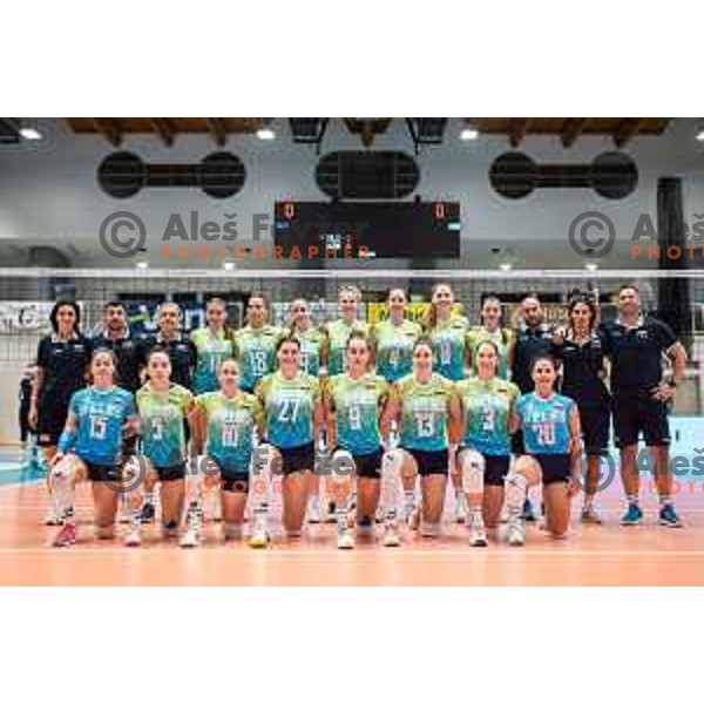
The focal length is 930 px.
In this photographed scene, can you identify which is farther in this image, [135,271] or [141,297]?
[141,297]

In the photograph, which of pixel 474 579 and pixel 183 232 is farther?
pixel 183 232

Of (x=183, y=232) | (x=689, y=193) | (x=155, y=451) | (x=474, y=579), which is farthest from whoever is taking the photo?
(x=689, y=193)

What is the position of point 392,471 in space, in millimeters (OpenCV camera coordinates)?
(259, 763, 5941)

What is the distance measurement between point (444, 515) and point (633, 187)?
1047 centimetres

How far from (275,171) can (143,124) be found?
2.41 m

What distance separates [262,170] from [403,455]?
11123 millimetres

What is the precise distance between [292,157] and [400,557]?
1181 cm

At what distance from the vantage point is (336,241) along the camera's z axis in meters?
14.2

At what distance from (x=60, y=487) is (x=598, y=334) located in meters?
3.94

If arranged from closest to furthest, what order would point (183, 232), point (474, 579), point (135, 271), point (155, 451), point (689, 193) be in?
point (474, 579) < point (155, 451) < point (135, 271) < point (183, 232) < point (689, 193)

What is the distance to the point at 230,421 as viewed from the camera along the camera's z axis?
243 inches

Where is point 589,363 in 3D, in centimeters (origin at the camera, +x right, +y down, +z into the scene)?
(174, 8, 678)

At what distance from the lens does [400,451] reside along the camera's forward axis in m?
6.12

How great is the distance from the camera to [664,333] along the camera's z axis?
680 cm

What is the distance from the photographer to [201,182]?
16.3 m

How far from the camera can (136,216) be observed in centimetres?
1645

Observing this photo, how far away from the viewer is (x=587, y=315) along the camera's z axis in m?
6.69

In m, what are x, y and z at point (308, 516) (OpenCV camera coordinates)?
(-0.34, 1.27, 7.12)

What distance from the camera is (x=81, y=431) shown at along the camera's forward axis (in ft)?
20.5

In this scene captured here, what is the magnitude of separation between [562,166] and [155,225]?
287 inches

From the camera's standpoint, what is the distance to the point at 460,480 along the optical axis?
21.6 ft

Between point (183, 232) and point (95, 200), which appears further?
point (95, 200)
